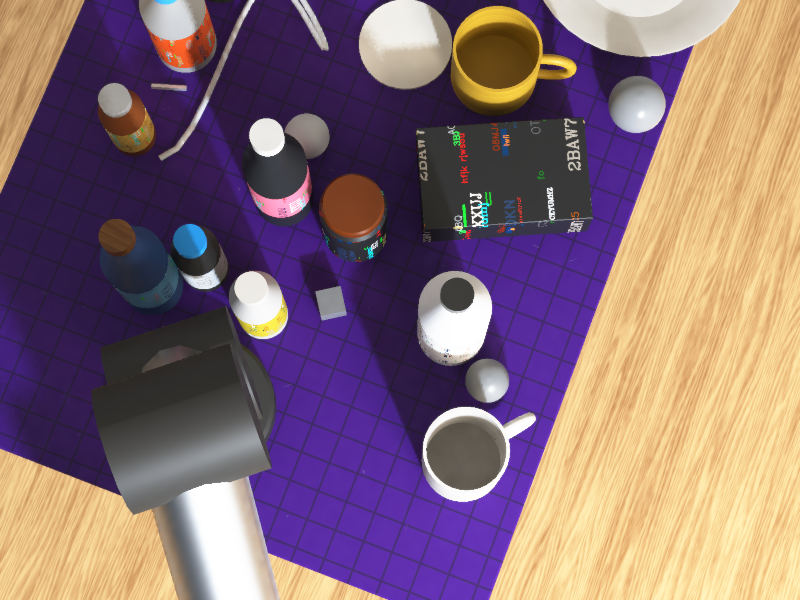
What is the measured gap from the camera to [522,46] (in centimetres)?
177.8

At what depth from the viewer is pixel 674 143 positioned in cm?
260.1

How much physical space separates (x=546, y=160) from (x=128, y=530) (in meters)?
1.07

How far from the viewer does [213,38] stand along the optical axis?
5.767 ft

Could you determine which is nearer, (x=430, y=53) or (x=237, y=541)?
(x=237, y=541)

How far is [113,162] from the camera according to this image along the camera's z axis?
5.786 ft

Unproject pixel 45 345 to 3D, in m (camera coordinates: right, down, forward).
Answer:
(-0.351, 0.045, 1.730)

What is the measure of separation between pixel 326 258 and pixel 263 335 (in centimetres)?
10.4

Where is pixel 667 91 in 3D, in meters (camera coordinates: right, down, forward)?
(0.272, -0.212, 1.776)

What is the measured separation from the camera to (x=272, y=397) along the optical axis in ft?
5.54

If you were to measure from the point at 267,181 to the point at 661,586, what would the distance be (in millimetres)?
1137

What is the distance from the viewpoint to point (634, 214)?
2582mm

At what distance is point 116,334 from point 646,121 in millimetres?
565

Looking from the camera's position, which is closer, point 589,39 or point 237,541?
point 237,541

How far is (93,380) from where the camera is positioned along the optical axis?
172.4cm

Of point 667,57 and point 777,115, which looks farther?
point 777,115

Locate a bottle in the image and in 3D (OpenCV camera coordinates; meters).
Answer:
(139,267), at (-0.235, -0.029, 1.573)

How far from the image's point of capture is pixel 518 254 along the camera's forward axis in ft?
5.73
